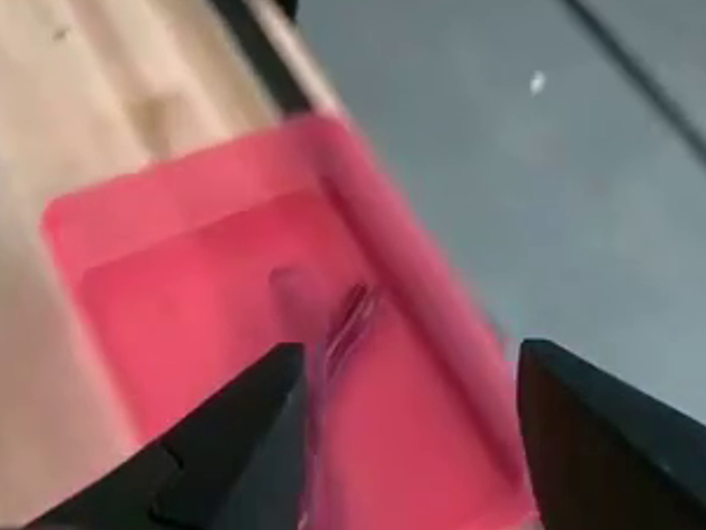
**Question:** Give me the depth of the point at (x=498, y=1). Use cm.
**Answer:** 197

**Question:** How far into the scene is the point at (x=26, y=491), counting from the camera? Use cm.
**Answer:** 39

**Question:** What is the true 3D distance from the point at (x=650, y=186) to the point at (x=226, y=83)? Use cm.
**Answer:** 144

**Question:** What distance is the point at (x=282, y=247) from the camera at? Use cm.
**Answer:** 48

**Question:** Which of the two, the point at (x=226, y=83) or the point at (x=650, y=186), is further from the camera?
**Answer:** point at (x=650, y=186)

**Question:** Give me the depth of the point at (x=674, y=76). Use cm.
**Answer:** 195

